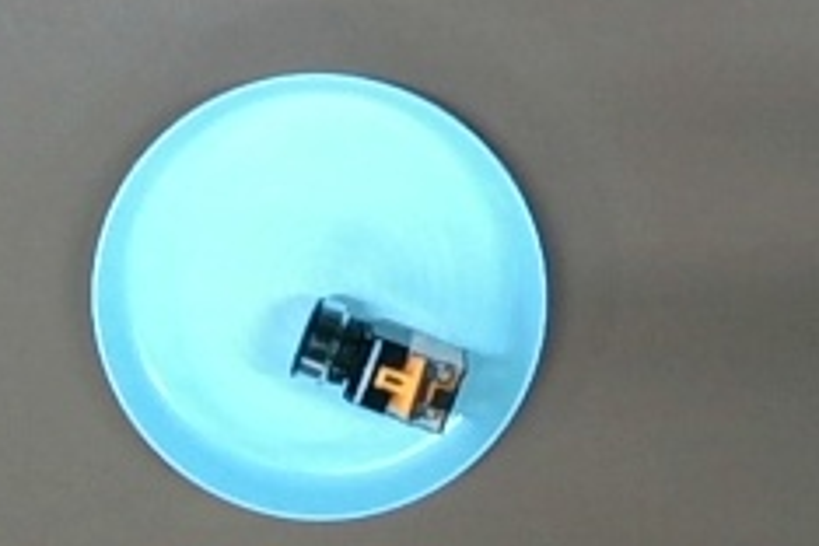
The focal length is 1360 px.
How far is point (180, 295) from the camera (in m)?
0.571
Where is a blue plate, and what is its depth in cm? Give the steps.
Pixel: (309, 187)
Edge pixels: (92, 297), (544, 297)
Apparent size = 544 - 92 = 452 px
True size ~ 18.7 cm
Depth = focal length * true size / apparent size = 1360 * 18.7 / 452 = 56.3 cm
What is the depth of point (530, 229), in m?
0.557
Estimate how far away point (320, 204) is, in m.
0.569
